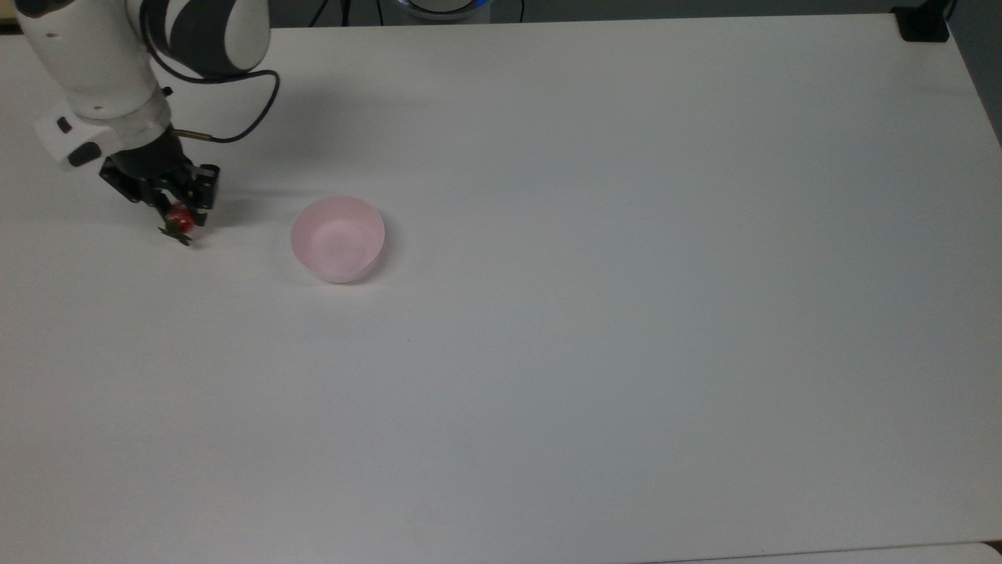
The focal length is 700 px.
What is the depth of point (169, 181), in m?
0.816
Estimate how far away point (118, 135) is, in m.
0.708
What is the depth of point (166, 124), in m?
0.745
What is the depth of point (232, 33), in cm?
65.5
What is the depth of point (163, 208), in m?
0.890
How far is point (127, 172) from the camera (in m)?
0.776
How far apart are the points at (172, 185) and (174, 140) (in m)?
0.063
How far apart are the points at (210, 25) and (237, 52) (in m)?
0.034
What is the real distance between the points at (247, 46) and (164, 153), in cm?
18.1
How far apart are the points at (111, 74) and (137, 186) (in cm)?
24.0
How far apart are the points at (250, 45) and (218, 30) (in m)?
0.033
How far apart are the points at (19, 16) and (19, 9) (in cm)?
0.6
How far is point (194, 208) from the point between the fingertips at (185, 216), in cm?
5.1
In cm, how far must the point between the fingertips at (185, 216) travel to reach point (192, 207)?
5.2
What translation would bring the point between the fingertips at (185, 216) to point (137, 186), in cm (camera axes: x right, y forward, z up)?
-3.9, -4.6, 3.3
